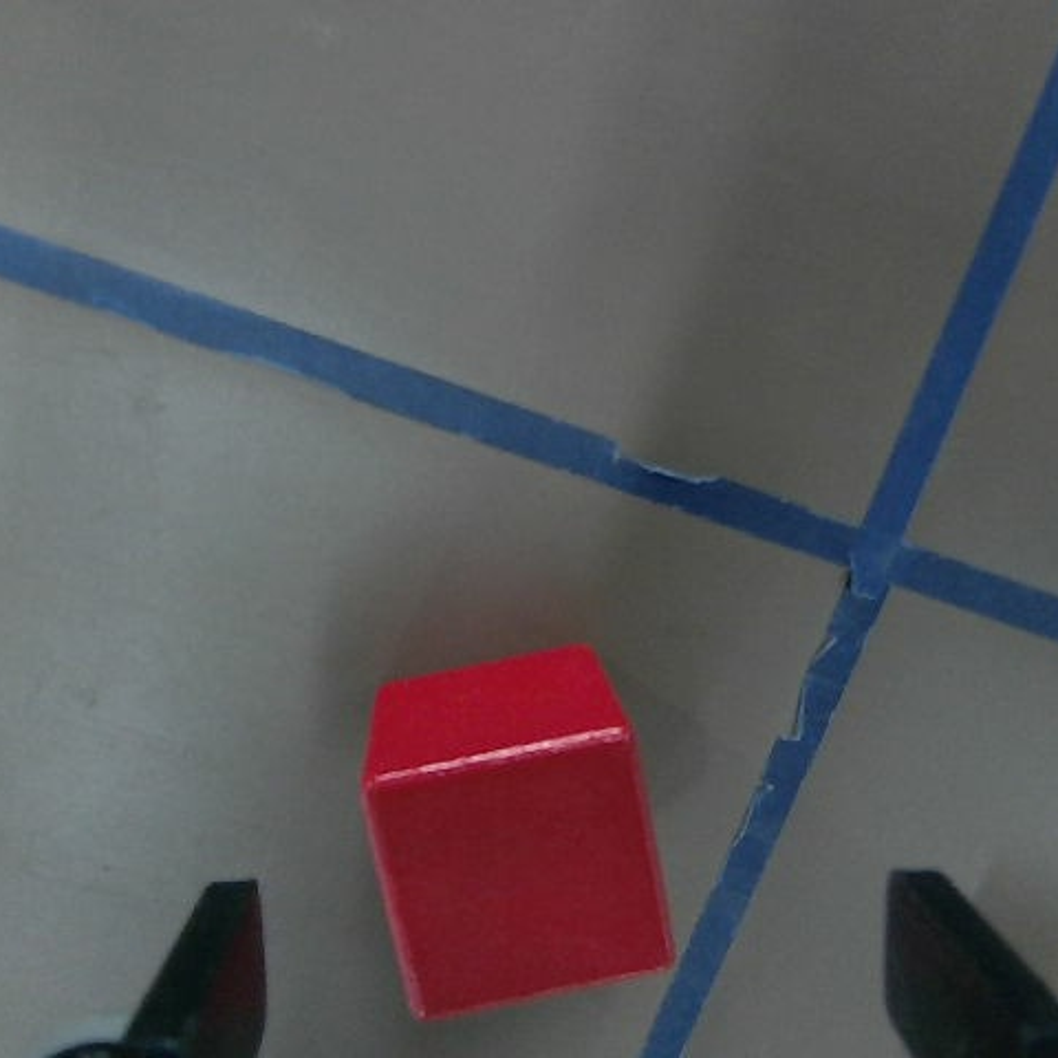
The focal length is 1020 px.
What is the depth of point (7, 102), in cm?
19.6
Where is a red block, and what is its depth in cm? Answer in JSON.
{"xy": [503, 776], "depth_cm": 17.8}
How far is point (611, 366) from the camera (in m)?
0.212
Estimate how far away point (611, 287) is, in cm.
20.9
